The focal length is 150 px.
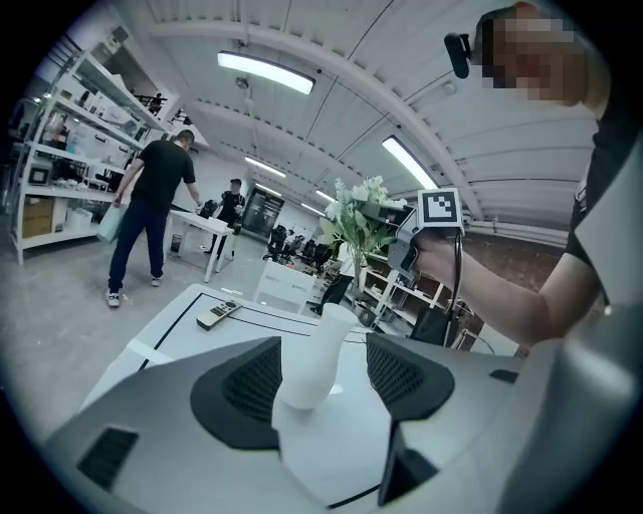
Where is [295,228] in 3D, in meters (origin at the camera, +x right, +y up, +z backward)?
(-0.958, 1.047, -4.966)

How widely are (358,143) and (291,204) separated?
10.240 feet

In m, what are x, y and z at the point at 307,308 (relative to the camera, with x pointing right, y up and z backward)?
(-0.284, -0.845, -2.521)

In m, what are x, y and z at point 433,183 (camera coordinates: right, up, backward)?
(1.468, 1.033, -1.662)

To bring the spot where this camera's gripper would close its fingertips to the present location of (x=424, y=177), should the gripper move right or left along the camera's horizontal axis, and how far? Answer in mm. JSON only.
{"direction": "right", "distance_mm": 1317}

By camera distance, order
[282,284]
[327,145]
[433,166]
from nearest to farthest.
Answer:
[282,284]
[433,166]
[327,145]

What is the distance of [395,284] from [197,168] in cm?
688.2

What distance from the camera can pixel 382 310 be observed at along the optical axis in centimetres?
292.4

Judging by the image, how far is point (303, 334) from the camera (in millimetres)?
473

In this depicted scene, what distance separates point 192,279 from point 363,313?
302.6 centimetres

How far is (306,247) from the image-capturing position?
4.965 metres

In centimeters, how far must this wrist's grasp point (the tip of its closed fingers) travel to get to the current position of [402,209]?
22.6

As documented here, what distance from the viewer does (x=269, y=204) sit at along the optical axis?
4794mm

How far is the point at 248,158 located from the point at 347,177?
2.704 meters

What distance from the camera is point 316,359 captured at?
0.219m

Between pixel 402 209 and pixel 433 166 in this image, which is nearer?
pixel 402 209

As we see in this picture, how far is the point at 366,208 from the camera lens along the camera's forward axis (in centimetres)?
28.6

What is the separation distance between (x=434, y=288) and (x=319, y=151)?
3.527 m

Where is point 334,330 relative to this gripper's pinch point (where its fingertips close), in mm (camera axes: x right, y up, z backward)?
(6, -54, -105)

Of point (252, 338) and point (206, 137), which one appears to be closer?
point (252, 338)

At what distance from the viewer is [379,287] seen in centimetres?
352.2

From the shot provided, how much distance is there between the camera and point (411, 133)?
57.52 inches

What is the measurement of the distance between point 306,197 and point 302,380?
5.035 meters

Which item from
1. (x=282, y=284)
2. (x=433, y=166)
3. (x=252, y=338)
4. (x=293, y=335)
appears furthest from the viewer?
(x=433, y=166)

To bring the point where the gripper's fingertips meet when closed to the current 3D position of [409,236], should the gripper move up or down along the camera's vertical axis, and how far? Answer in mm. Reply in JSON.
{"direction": "up", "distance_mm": 90}

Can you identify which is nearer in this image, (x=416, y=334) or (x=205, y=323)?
(x=205, y=323)

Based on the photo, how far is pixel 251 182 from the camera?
181.73 inches
